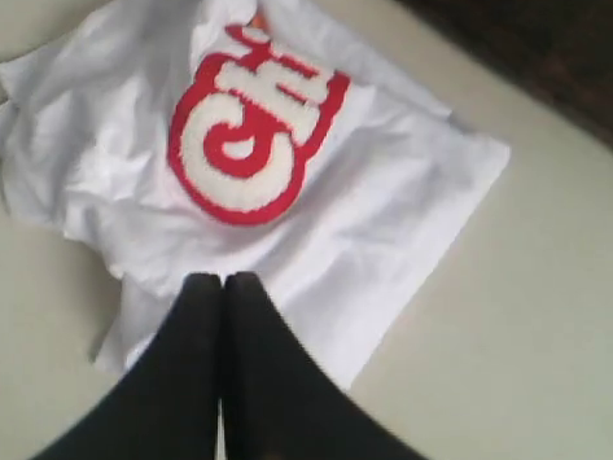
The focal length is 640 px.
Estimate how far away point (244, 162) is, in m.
0.360
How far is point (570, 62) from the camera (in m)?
0.392
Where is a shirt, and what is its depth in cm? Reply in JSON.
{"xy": [106, 154], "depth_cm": 36.7}
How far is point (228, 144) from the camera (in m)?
0.361
